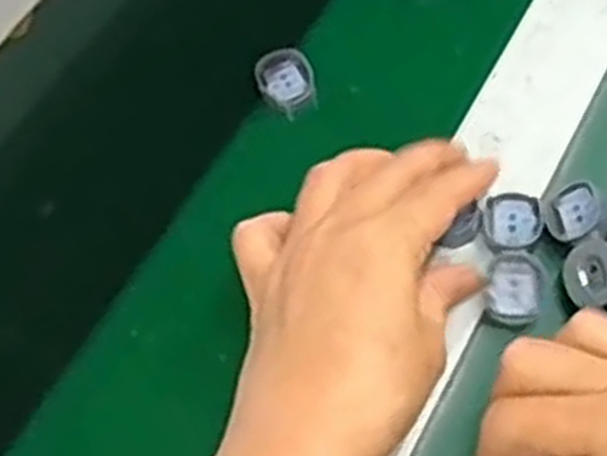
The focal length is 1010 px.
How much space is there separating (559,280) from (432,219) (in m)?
0.069

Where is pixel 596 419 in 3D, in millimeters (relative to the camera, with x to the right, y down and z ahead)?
(92, 60, 311)

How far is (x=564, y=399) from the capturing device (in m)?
0.324

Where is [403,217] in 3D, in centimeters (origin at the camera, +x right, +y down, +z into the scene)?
(3.7, -0.4, 36.4)

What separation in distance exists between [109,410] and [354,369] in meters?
0.127

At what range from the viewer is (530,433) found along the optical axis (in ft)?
1.080

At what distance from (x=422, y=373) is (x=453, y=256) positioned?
8.7cm

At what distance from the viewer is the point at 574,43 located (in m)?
0.466

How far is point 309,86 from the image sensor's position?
486mm

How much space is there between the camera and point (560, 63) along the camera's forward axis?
0.460 metres

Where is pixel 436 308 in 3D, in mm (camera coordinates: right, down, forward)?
(51, 30, 381)

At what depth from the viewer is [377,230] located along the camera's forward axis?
0.356m

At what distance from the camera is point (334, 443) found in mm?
321

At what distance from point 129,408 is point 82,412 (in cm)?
1.8

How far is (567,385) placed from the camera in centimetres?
32.7

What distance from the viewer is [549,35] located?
471 mm

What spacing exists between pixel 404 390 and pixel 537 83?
0.602 ft

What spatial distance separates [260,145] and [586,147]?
16.0cm
